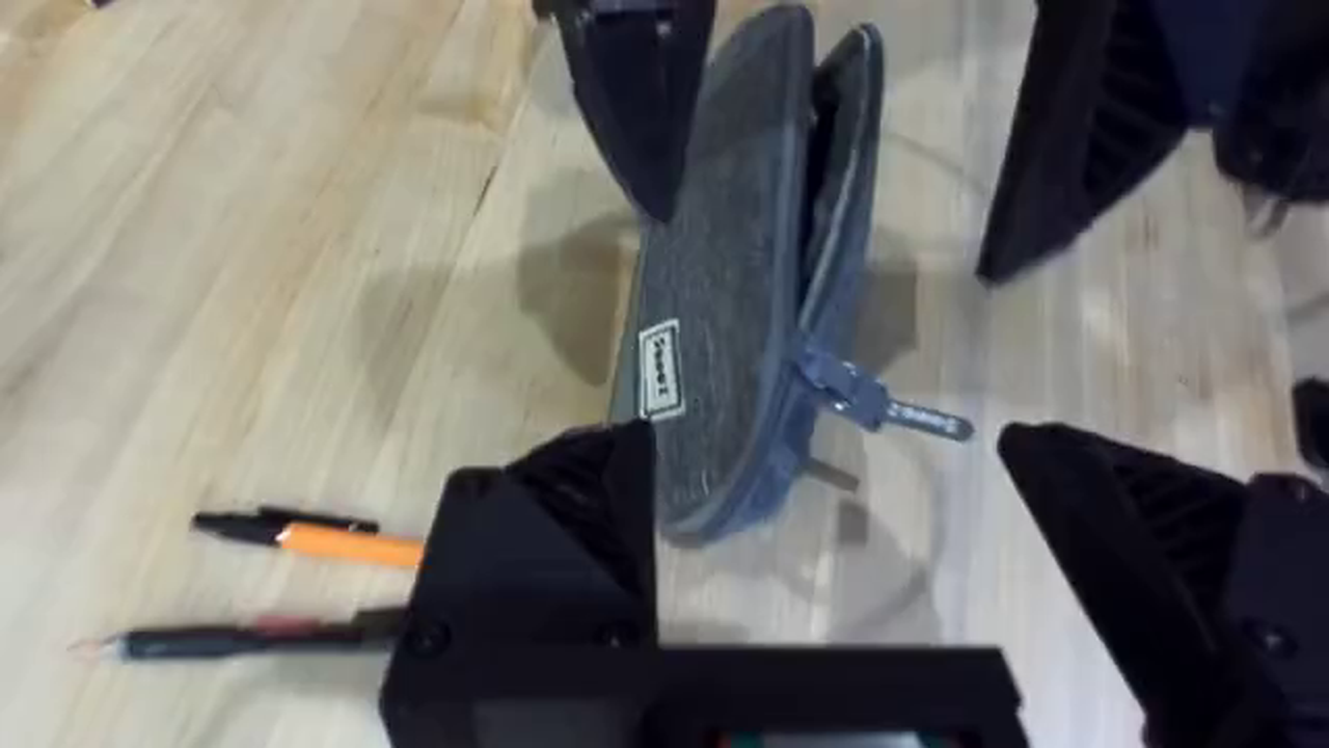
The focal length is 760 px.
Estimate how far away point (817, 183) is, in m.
0.27
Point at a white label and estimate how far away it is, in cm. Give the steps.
Pixel: (663, 372)
Edge pixels: (661, 323), (661, 418)
Span in the image = 418 - 323 = 95 px
Actual span ~ 3.6 cm
Depth = focal length * actual span / span in the image = 760 * 3.6 / 95 = 28.8 cm
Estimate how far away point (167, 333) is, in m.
0.31
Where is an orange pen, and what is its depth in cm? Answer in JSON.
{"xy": [341, 545], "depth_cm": 27.9}
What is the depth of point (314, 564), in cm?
28.2
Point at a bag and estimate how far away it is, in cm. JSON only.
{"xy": [731, 312], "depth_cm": 24.7}
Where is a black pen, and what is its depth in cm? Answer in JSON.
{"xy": [248, 638], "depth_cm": 26.5}
